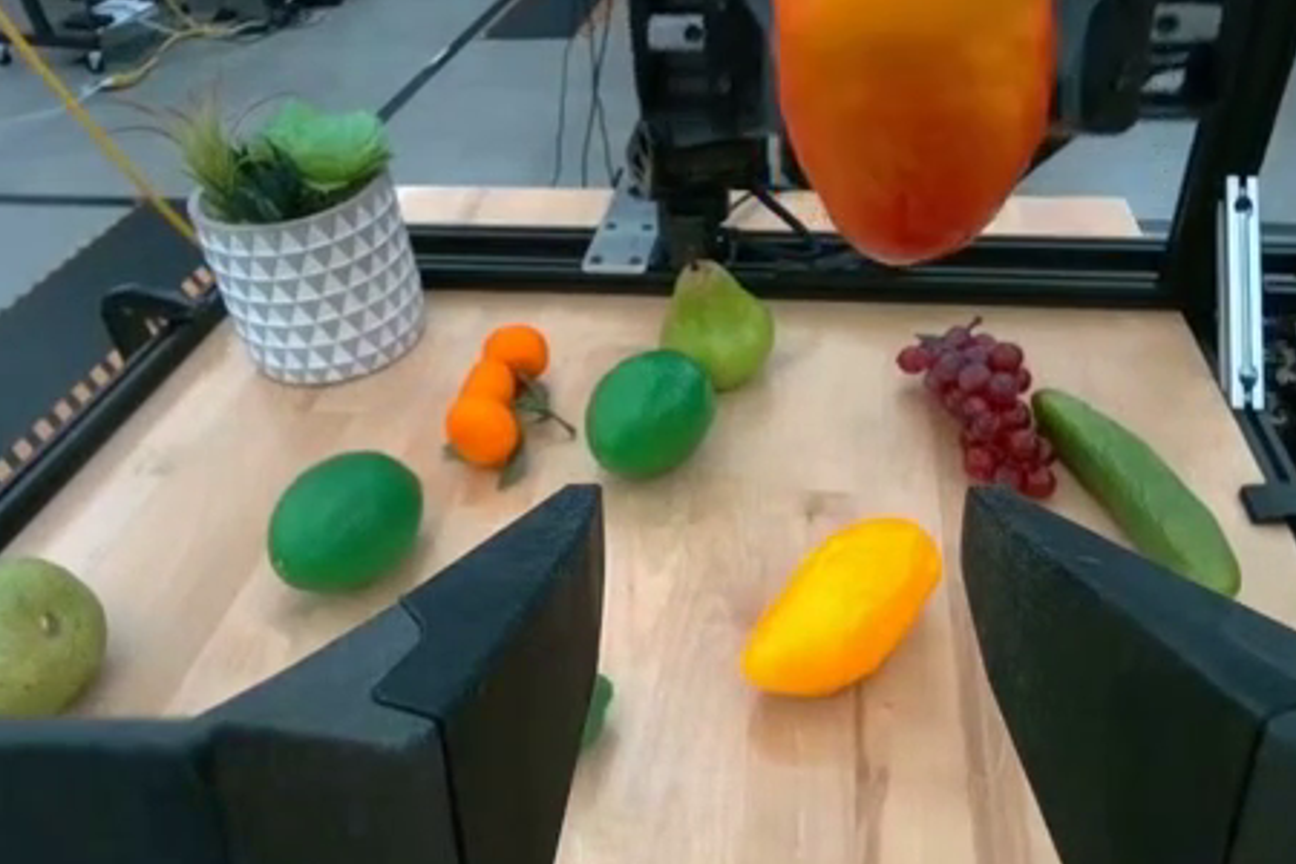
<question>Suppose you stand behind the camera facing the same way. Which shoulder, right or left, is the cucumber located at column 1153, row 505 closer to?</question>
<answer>right</answer>
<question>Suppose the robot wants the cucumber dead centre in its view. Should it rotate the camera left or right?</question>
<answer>right</answer>
